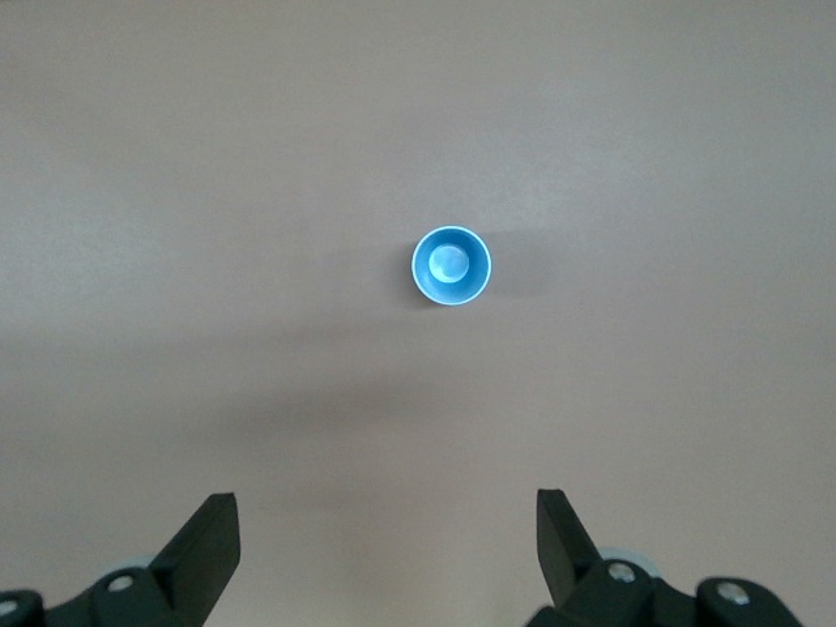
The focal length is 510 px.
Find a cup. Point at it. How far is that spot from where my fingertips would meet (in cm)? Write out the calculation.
Where the fingertips would meet: at (388, 499), depth: about 16.4 cm
Cup: at (452, 265), depth: about 59.1 cm
Ahead = object depth - fingertip depth = 59.1 - 16.4 = 42.7 cm
Right of the fingertips: about 4.7 cm
Down from the fingertips: about -11.8 cm
Straight-line distance = sqrt(ahead^2 + right^2 + down^2) = sqrt(42.7^2 + 4.7^2 + (-11.8)^2) = 44.5 cm
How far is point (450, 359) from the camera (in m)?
0.621
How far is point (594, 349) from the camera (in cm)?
61.1
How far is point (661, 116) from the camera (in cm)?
57.1
